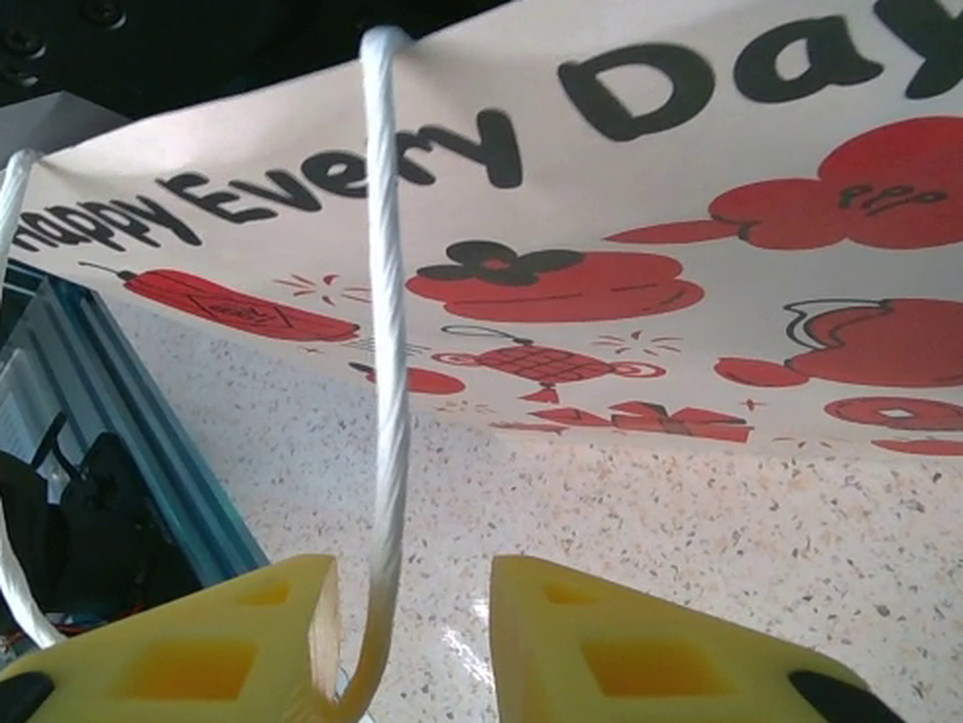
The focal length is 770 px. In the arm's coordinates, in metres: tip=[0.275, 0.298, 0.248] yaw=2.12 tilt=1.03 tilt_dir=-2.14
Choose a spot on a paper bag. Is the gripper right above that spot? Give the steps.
Paper bag: pixel (716, 195)
Where the gripper would land: (812, 622)
Offset right in the image ≈ 0.038 m, after correcting for the viewing angle (in raw pixels, the point is left of the landing spot)
Offset up in the image ≈ 0.053 m
Image right, in the arm's axes = (cos(yaw), sin(yaw)) = (cos(2.12), sin(2.12)) = (-0.522, 0.853)
Image up, in the arm's axes = (-sin(yaw), cos(yaw)) = (-0.853, -0.522)
Move = offset right × image right + offset up × image up = 0.038 × (-0.522, 0.853) + 0.053 × (-0.853, -0.522) = (-0.065, 0.005) m
Goal = tip + move = (0.275, 0.298) + (-0.065, 0.005) = (0.210, 0.303) m
Length of the move = √((-0.065)² + 0.005²) = 0.065 m
Lined up (within 0.02 m)? 0.065 ≥ 0.02, so no
